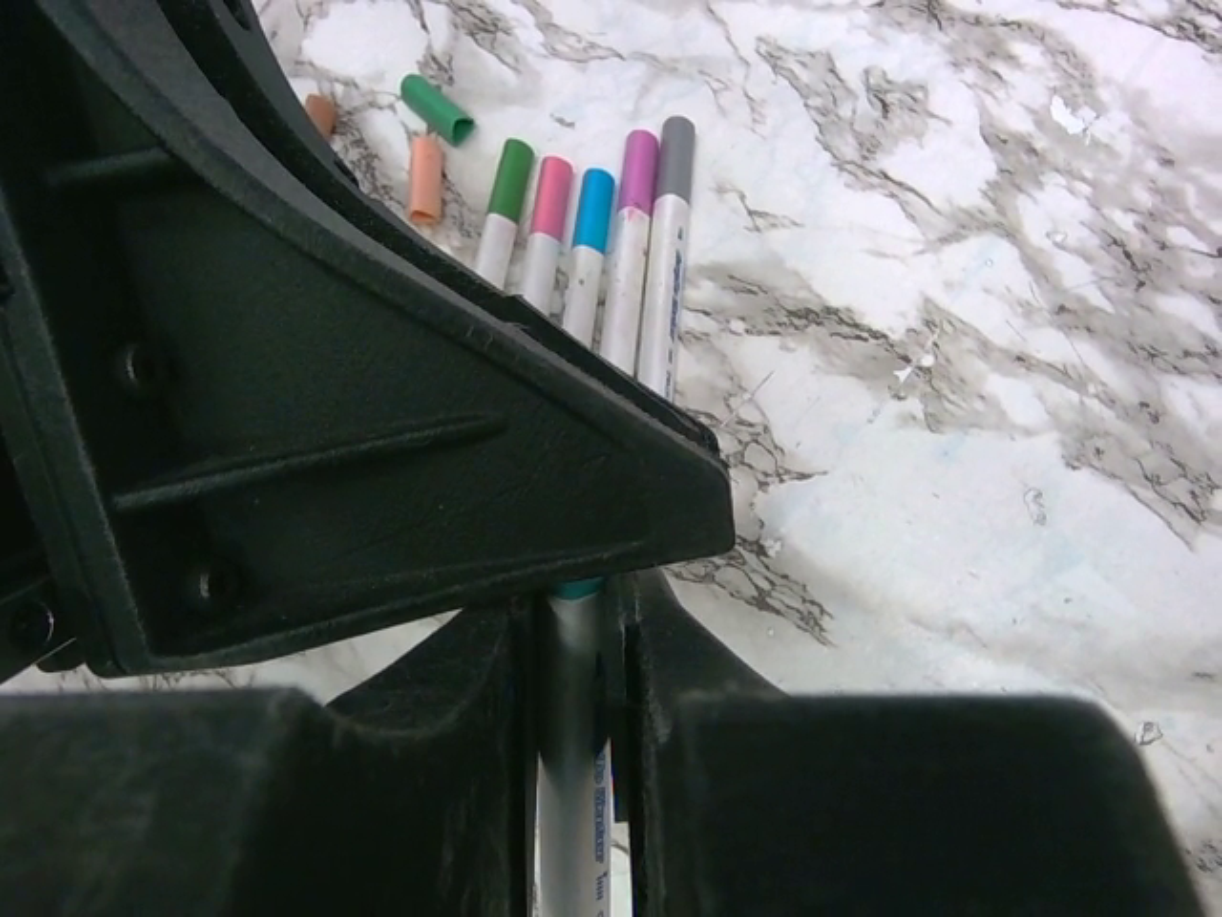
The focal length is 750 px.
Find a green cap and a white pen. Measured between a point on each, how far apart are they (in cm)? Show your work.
Green cap: pixel (443, 115), depth: about 28.5 cm
White pen: pixel (673, 201), depth: about 26.8 cm
Offset across the image: about 9.4 cm
Depth offset = 28.5 - 26.8 = 1.7 cm
Distance = sqrt(offset across the image^2 + depth offset^2) = sqrt(9.4^2 + 1.7^2) = 9.6 cm
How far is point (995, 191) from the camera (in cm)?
26.2
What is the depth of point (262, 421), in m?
0.101
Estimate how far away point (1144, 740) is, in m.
0.238
